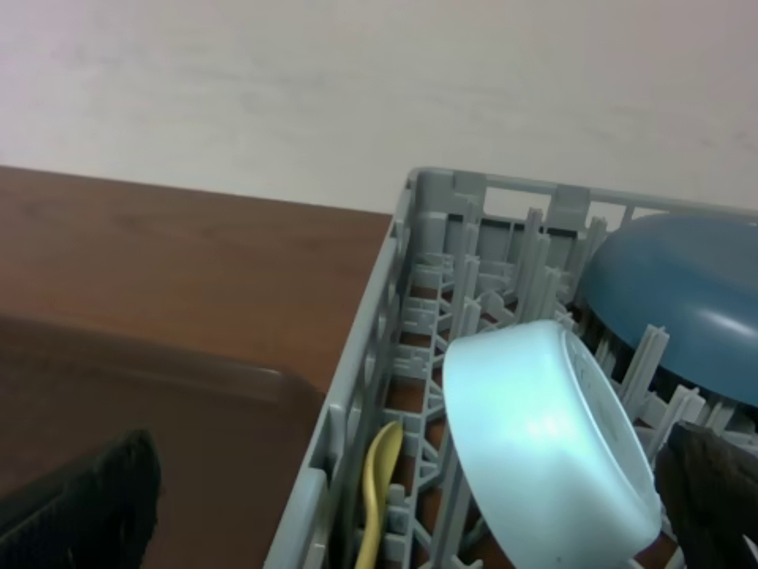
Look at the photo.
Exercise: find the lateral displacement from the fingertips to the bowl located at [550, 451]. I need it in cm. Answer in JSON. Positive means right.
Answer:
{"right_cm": 5.3}
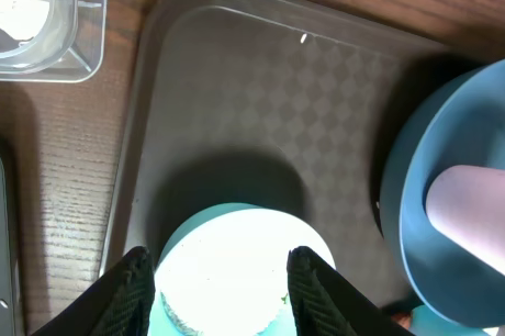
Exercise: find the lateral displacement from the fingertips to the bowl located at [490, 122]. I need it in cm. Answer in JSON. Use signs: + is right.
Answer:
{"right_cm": 22.5}
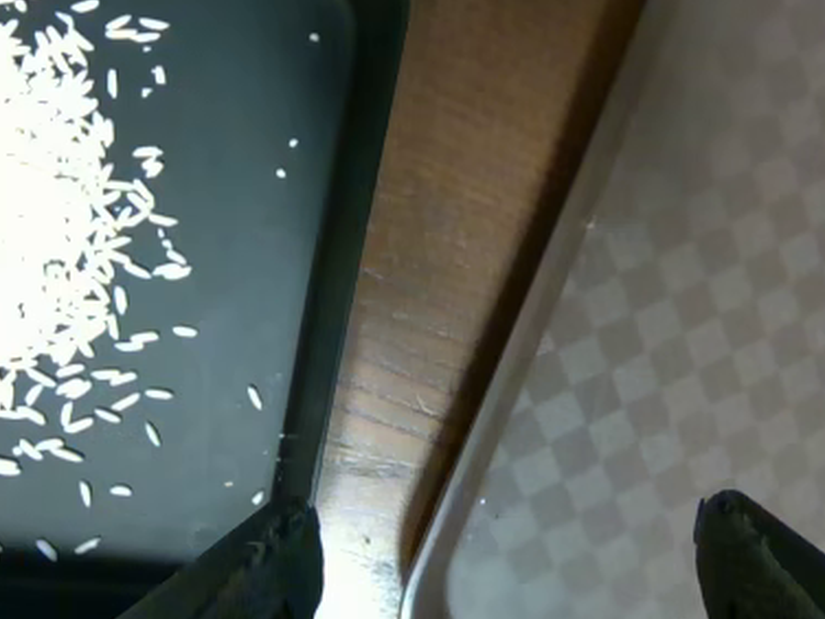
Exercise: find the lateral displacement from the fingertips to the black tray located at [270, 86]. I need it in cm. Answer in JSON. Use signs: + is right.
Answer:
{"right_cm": -5.7}
